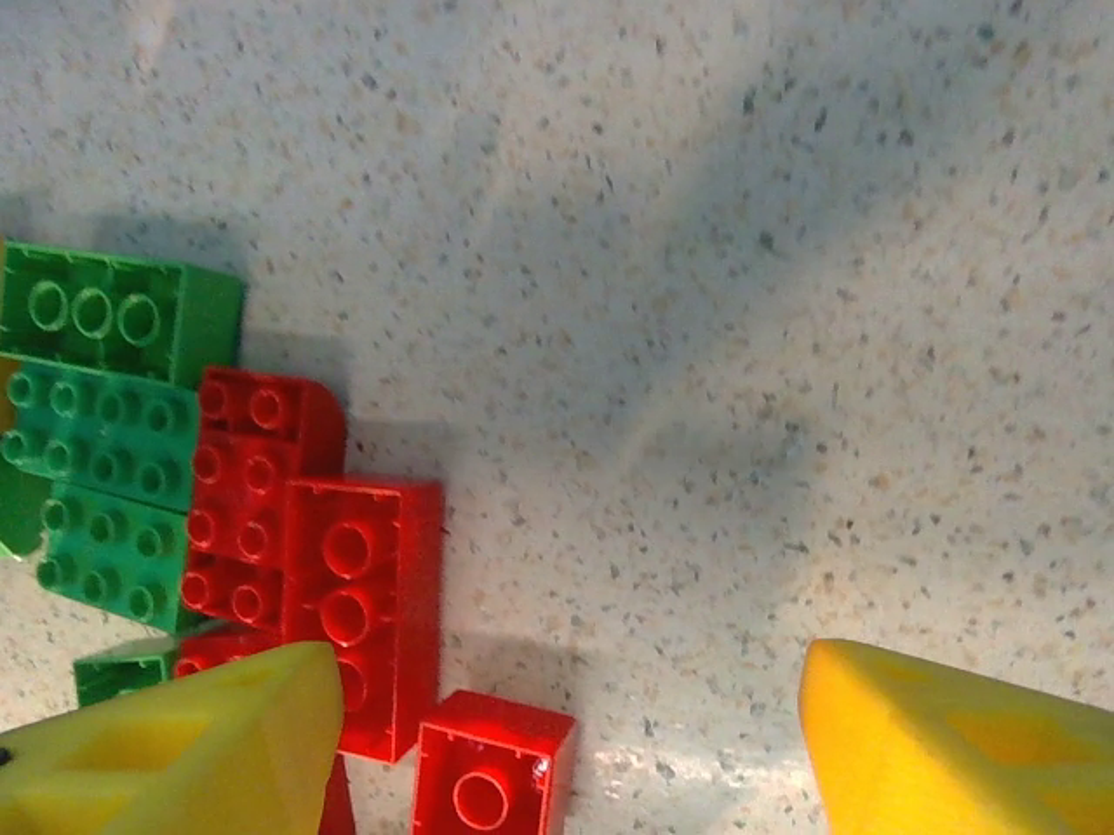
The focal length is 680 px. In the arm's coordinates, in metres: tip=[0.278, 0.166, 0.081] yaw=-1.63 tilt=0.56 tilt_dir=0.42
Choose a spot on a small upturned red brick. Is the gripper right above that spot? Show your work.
Small upturned red brick: at (488, 776)
Spot straight below the gripper: (651, 579)
Offset right in the picture ~ -0.032 m
Offset up in the picture ~ -0.040 m
Picture right, in the arm's axes = (cos(yaw), sin(yaw)) = (cos(-1.63), sin(-1.63)) = (-0.059, -0.998)
Picture up, in the arm's axes = (-sin(yaw), cos(yaw)) = (0.998, -0.059)
Move = offset right * picture right + offset up * picture up = -0.032 * (-0.059, -0.998) + (-0.040) * (0.998, -0.059) = (-0.038, 0.034) m
Target = tip + move = (0.278, 0.166) + (-0.038, 0.034) = (0.240, 0.200) m
Length of the move = sqrt((-0.038)**2 + 0.034**2) = 0.051 m
Lined up (within 0.02 m)? 0.051 >= 0.02, so no
